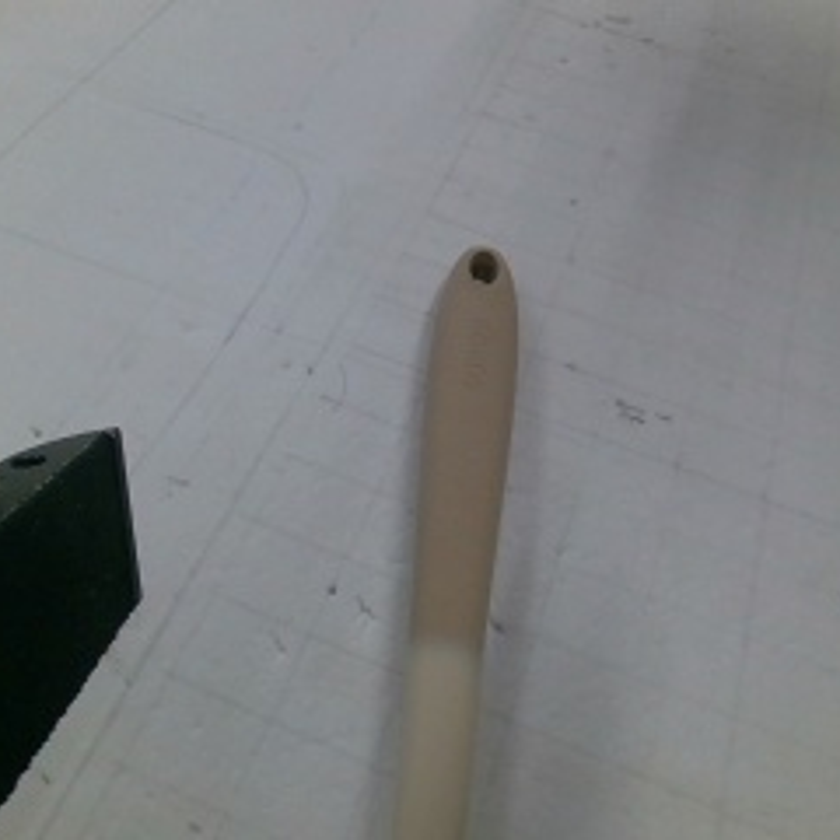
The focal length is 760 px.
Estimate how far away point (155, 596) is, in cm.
17.0
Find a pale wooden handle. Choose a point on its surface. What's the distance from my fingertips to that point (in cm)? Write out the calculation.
Where the fingertips would meet: pixel (486, 462), depth: about 11.2 cm
Pale wooden handle: pixel (474, 337), depth: about 20.0 cm
Forward = object depth - fingertip depth = 20.0 - 11.2 = 8.8 cm
Right of the fingertips: about 0.5 cm
Down from the fingertips: about -2.8 cm
Distance = sqrt(forward^2 + right^2 + down^2) = sqrt(8.8^2 + 0.5^2 + (-2.8)^2) = 9.2 cm
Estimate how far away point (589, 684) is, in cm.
16.9
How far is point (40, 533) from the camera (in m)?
0.074
